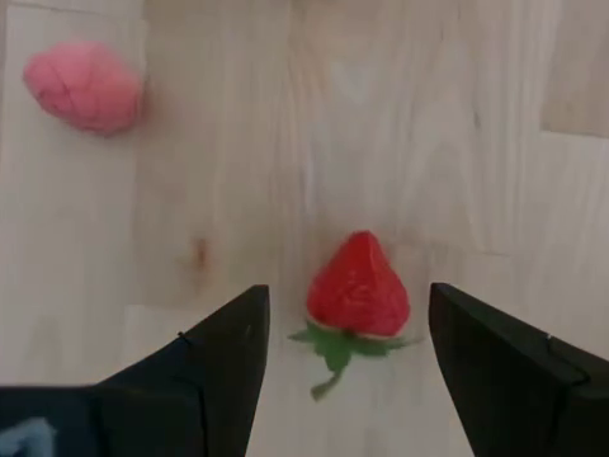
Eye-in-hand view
Operator: Distance of the spot at pixel x=159, y=329 from the lens, in metres?
Robot: The camera is 0.139 m from the spot at pixel x=159, y=329.
Operator: I want to know how far the red strawberry at pixel x=358, y=286 is from the camera. In metres, please.
Robot: That's 0.119 m.
Operator: The spot at pixel x=594, y=187 — depth, in metres?
Robot: That's 0.139 m.
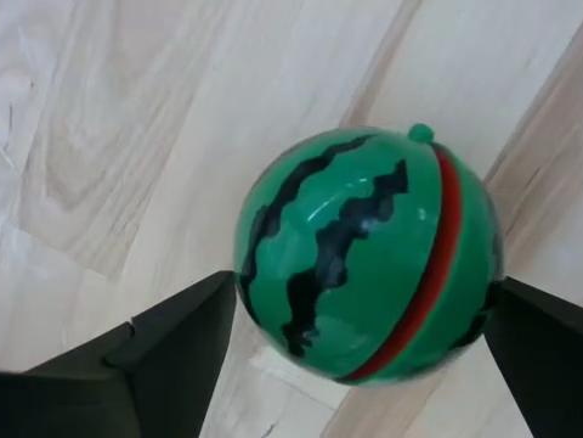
Operator: Distance of the green striped melon at pixel x=369, y=254 from the lens, in metres?
Robot: The camera is 0.076 m from the green striped melon at pixel x=369, y=254.
Operator: I want to know how far the spot at pixel x=384, y=332 is from the camera. In metres, please.
Robot: That's 0.079 m.
Operator: The spot at pixel x=60, y=201 — depth, in metres?
Robot: That's 0.150 m.
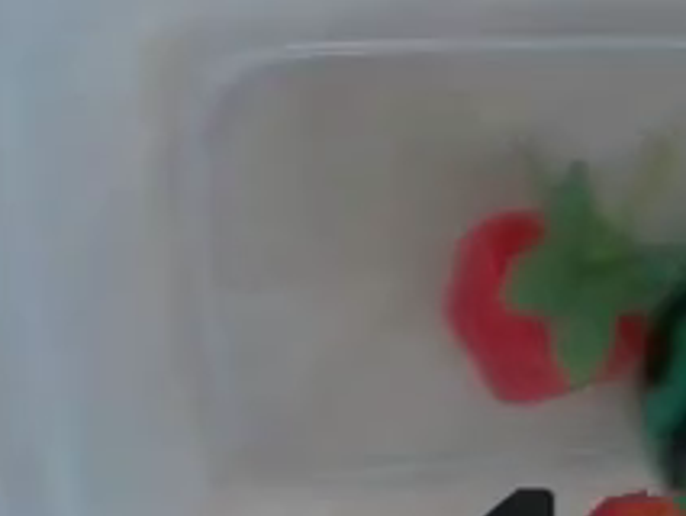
Operator: Distance of the spot at pixel x=632, y=327 from the lens, in metres?
Robot: The camera is 0.172 m from the spot at pixel x=632, y=327.
Operator: I want to know how far the spot at pixel x=130, y=169 is from the camera. In metres, please.
Robot: That's 0.181 m.
Operator: The spot at pixel x=107, y=262 — depth, in metres?
Robot: That's 0.184 m.
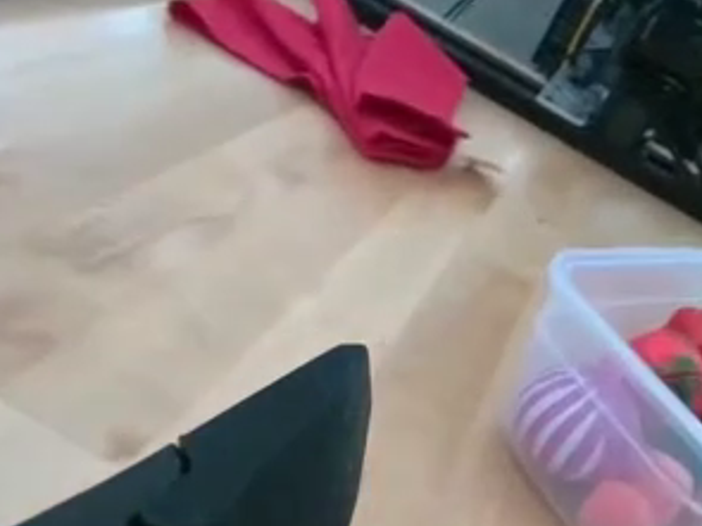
Operator: Distance of the spot at pixel x=360, y=265 from the lens, in metres?
Robot: The camera is 0.400 m from the spot at pixel x=360, y=265.
Operator: I want to know how far the tupperware at pixel x=655, y=412 is from the camera. In metres, please.
Robot: That's 0.254 m.
Operator: The spot at pixel x=67, y=512 — depth, in metres?
Robot: That's 0.068 m.
